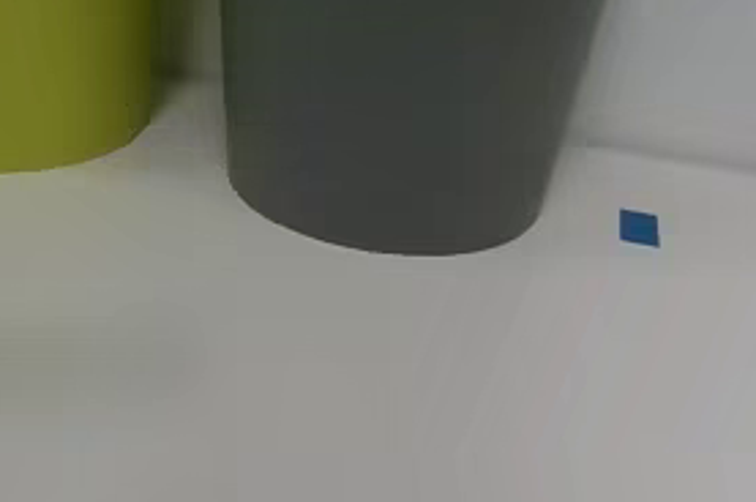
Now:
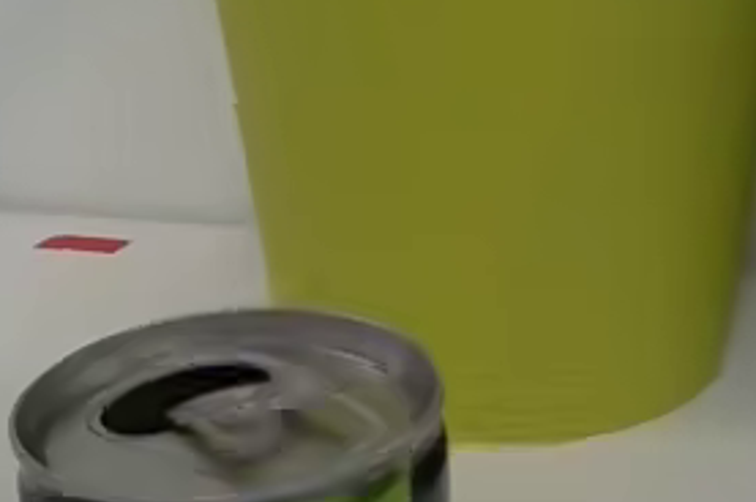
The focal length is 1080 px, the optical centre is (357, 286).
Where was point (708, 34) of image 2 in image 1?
out of view
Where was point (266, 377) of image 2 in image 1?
out of view
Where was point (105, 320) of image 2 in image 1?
out of view
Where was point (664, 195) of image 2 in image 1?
[66, 16]
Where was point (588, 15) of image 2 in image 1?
out of view
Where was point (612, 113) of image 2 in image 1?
out of view
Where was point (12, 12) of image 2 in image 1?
out of view
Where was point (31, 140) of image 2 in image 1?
out of view
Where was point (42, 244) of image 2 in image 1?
out of view
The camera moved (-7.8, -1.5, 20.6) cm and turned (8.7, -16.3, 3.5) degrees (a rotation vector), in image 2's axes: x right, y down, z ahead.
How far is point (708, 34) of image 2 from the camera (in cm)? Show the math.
In image 1: out of view, so can't triangulate
Depth by eye ≈ 28.3 cm
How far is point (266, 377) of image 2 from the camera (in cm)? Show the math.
In image 1: out of view, so can't triangulate
Depth by eye ≈ 13.3 cm
